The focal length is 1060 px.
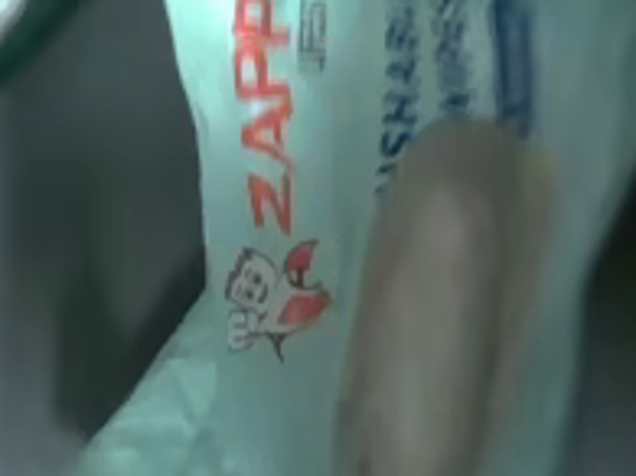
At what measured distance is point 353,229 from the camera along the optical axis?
11.2 centimetres

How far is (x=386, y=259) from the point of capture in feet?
0.364

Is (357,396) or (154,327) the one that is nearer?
(357,396)

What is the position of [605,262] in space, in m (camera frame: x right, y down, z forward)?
(0.040, 0.004, 0.155)

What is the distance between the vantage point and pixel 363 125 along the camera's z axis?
0.368 ft

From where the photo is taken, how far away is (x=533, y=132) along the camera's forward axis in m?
0.117

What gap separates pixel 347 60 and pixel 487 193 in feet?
0.065

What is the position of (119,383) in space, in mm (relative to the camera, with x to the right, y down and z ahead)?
(-28, 20, 146)

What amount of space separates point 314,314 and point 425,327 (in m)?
0.012

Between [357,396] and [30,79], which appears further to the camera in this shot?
[30,79]

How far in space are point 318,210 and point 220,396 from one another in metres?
0.023

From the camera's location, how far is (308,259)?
0.370 feet

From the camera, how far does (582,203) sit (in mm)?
122

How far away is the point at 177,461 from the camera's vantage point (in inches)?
4.55

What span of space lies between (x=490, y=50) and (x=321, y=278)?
0.029 metres

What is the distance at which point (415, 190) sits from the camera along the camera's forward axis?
0.111 meters

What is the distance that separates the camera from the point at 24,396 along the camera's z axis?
0.474 feet

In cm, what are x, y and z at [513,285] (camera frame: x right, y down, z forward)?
(2.0, 0.5, 11.6)

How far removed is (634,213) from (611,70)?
3.7 centimetres

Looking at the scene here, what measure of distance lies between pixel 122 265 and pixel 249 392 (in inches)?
1.57
